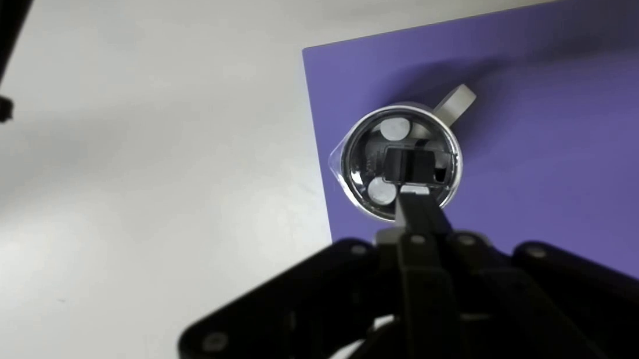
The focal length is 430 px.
700 mm — is pixel (526, 14) closer than that to the camera? Reply YES or NO.
YES
I want to know how far pixel (556, 216) is from pixel (531, 253). A rough figure will do.
Roughly 299 mm
How far away from the viewer does pixel (556, 216) sit? A rough figure will do.
Roughly 373 mm
What's the 3D distance pixel (526, 14) to pixel (351, 86)? A rough figure will do.
Roughly 159 mm
